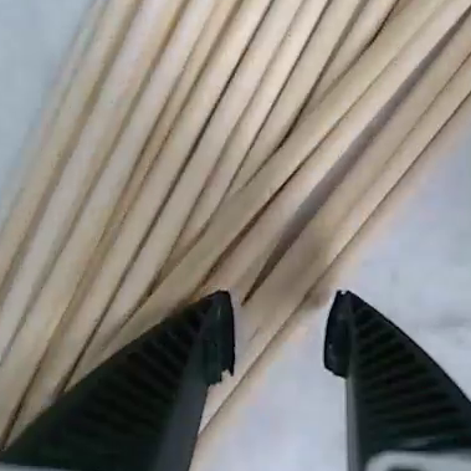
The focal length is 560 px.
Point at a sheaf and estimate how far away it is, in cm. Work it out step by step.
Position in the image: (236, 153)
Edges: (69, 56), (337, 272)
Size in pixels = √((337 − 69)² + (272 − 56)²) = 344 px
Physical size ≈ 9.1 cm
Distance from the camera = focal length × physical size / size in pixels = 560 × 9.1 / 344 = 14.8 cm
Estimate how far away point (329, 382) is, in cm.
15.6
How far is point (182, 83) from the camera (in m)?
0.147
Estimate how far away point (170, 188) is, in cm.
15.1
